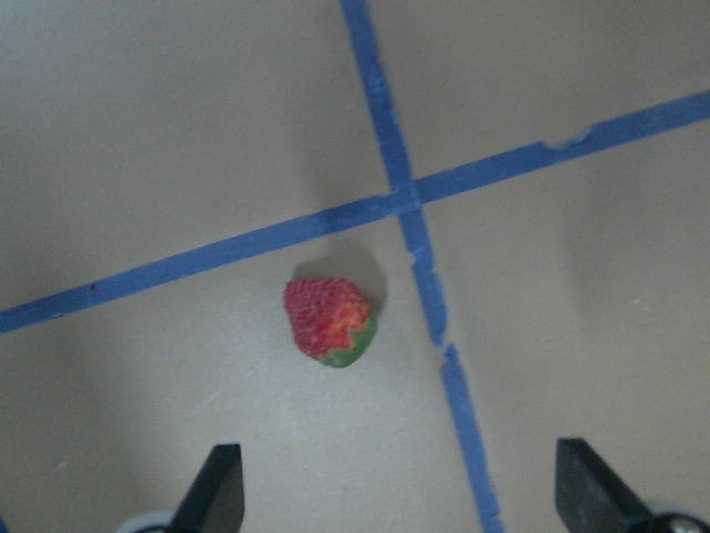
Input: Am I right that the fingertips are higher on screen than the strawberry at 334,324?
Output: Nope.
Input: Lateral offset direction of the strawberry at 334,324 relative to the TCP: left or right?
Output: Left, judging by the image.
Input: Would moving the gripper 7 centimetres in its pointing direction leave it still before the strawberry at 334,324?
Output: nope
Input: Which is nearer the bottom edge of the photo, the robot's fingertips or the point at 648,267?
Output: The robot's fingertips are closer to the bottom edge than the point at 648,267.
